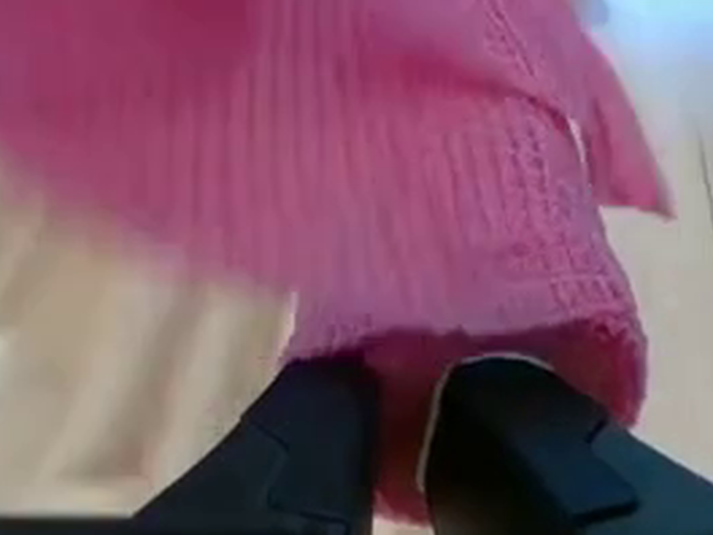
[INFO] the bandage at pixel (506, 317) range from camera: 8.7 cm.
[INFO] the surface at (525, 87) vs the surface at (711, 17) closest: The surface at (525, 87).
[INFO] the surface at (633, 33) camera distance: 38.4 cm.
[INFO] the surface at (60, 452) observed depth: 31.6 cm.
